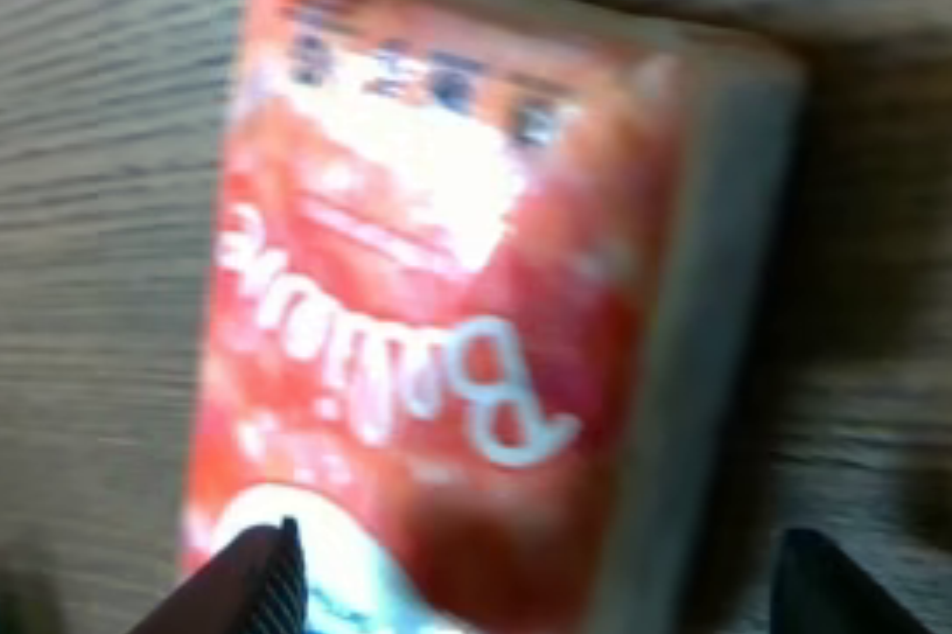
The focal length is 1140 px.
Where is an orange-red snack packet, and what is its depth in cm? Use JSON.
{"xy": [512, 148], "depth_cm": 9.0}
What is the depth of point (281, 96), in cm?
10.5
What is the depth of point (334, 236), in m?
0.102
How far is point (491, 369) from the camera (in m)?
0.093
